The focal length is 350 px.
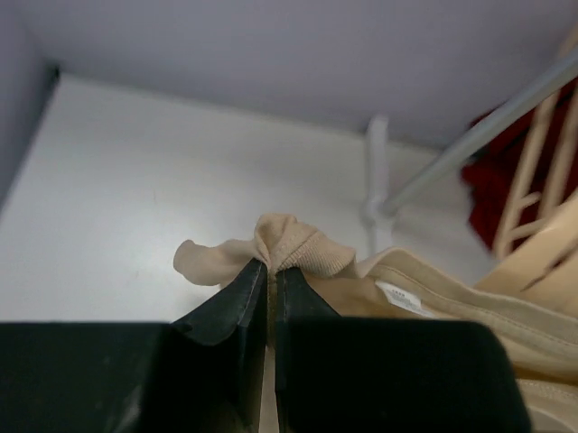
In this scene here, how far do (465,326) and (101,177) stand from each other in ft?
1.950

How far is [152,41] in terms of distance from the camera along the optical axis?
535mm

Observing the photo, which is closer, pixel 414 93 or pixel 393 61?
pixel 393 61

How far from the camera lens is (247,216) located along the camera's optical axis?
0.564m

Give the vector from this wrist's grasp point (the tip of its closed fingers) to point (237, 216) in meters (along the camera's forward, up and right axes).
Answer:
(0.411, 0.027, -0.069)

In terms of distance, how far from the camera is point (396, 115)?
644 millimetres

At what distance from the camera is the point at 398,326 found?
3.4 cm

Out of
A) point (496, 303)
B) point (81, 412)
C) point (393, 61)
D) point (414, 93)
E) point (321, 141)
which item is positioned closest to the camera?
point (81, 412)

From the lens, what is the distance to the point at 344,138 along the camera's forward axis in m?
0.659

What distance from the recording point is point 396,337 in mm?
33

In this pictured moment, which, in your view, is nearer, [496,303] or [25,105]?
[496,303]

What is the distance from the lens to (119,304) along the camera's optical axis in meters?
0.481

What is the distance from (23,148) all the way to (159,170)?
21.0cm

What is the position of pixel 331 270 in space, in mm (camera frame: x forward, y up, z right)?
(137, -19, 18)

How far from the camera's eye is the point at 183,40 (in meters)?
0.528

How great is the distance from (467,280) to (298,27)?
1.593ft

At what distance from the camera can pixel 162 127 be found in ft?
1.944

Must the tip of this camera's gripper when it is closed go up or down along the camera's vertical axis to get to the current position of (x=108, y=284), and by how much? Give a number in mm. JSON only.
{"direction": "down", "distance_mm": 70}

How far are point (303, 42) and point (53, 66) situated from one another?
0.433 meters

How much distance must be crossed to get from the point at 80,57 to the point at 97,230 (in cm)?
30.1

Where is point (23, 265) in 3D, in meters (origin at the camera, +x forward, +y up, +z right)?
(0.475, -0.059, -0.357)

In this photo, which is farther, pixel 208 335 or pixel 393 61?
pixel 393 61

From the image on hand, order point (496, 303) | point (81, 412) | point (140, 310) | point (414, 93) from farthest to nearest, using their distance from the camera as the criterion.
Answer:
point (414, 93)
point (140, 310)
point (496, 303)
point (81, 412)

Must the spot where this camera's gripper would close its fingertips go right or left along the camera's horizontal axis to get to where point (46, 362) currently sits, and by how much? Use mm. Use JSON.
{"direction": "left", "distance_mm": 16}

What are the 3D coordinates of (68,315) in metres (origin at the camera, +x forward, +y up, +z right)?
(0.464, -0.124, -0.288)

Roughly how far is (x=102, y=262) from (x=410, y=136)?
0.582m

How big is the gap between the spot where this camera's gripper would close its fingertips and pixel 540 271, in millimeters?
228
